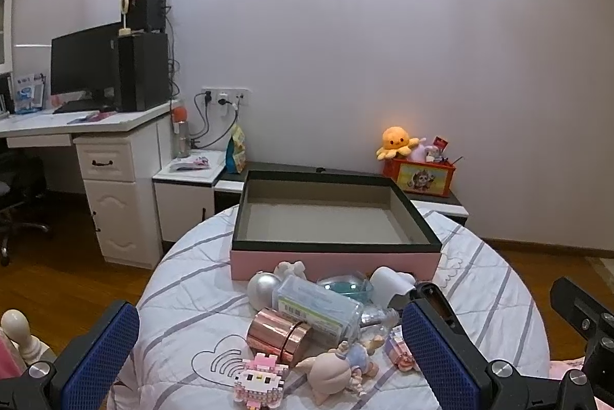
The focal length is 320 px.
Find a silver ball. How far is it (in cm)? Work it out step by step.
Pixel: (262, 285)
Endpoints: (255, 310), (268, 272)
Size in the image = √((268 − 255)² + (310 − 272)²) = 40 px
Actual size ≈ 4.6 cm
Depth = focal length × actual size ÷ size in the image = 320 × 4.6 ÷ 40 = 36.8 cm
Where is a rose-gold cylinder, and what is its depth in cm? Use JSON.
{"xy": [276, 334], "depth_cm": 27.9}
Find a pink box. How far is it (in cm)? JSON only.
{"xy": [333, 223], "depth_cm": 53.3}
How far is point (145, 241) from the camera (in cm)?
140.0
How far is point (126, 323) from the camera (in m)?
0.098
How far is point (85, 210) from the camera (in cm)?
195.3
